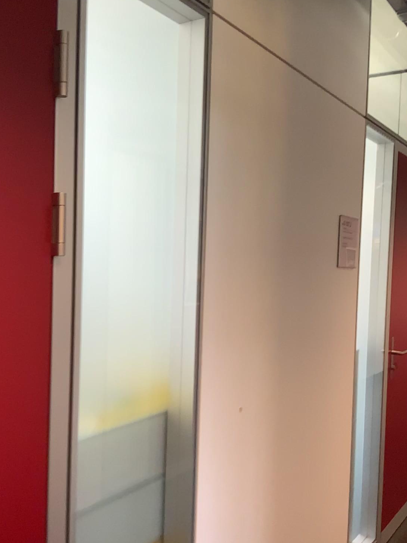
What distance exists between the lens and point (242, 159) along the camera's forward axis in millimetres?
1757

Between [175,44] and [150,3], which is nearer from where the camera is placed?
[150,3]

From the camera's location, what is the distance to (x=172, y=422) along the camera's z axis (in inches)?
64.1

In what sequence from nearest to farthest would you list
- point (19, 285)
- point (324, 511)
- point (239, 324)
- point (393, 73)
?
point (19, 285) < point (239, 324) < point (324, 511) < point (393, 73)

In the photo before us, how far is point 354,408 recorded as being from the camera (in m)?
2.76

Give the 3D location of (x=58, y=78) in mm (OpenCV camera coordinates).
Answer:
(-276, -367, 1152)

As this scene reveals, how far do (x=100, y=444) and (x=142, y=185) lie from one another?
2.16ft

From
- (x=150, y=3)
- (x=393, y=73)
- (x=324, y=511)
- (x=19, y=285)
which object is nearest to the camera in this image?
(x=19, y=285)

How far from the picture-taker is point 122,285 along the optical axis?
58.6 inches

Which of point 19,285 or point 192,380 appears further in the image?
point 192,380

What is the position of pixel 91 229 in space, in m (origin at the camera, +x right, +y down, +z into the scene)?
(-0.25, -0.09, 1.35)

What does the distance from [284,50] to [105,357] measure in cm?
118

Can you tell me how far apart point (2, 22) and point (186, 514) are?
1268 mm

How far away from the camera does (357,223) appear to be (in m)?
2.68

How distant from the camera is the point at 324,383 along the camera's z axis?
2394 millimetres

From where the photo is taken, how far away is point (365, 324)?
9.42 feet

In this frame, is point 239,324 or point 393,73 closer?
point 239,324

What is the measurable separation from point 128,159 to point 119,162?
0.04 meters

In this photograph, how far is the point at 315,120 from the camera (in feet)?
7.28

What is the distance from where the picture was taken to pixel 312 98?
86.1 inches

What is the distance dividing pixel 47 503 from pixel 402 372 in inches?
104

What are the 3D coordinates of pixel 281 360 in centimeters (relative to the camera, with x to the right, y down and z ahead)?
(27, 31, 204)

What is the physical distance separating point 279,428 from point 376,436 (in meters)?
1.30
